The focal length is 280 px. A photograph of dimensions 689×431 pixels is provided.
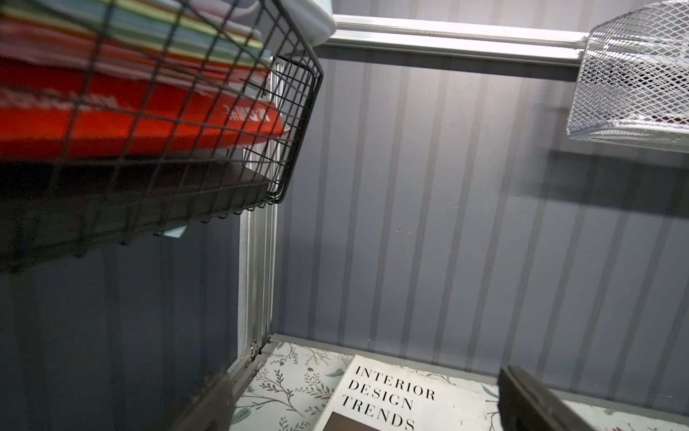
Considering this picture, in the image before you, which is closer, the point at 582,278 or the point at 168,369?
the point at 168,369

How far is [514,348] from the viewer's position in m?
0.425

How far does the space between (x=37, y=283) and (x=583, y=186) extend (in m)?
0.582

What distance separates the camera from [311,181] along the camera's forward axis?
17.68 inches

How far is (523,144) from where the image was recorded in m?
0.383

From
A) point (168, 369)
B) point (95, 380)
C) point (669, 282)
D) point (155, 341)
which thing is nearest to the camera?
point (95, 380)

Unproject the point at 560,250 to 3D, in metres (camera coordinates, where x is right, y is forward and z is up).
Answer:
(0.323, 0.392, -0.049)

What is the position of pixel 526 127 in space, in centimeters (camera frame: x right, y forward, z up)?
(25.9, 37.9, 11.7)

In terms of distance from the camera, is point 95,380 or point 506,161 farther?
point 506,161

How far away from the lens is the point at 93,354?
0.779 feet

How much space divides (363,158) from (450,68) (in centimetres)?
17.1

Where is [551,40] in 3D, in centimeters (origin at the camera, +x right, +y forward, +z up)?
(26.4, 34.0, 20.7)

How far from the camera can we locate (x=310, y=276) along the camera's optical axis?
0.473 m

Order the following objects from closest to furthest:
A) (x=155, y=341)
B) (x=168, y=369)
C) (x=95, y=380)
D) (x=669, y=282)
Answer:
(x=95, y=380)
(x=155, y=341)
(x=168, y=369)
(x=669, y=282)

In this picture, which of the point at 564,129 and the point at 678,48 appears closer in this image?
the point at 678,48

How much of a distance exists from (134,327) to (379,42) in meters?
0.422

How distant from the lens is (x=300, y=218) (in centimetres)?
46.1

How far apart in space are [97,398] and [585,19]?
2.165ft

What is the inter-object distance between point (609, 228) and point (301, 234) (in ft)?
1.518

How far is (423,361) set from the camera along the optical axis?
45.7cm

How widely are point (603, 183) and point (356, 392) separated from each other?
0.425 m

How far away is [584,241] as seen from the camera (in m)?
0.384

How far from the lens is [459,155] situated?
0.401 metres
